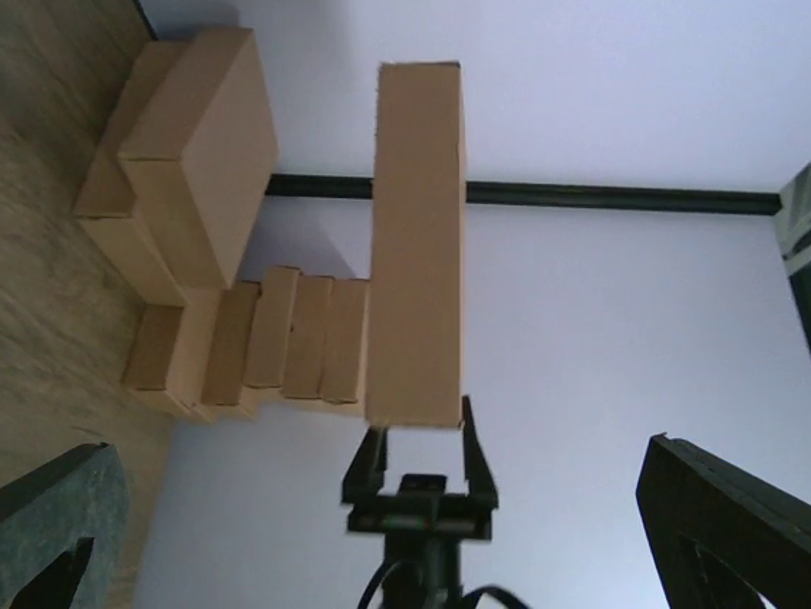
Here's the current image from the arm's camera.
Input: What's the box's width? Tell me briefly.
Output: About 2.5in, judging by the image.
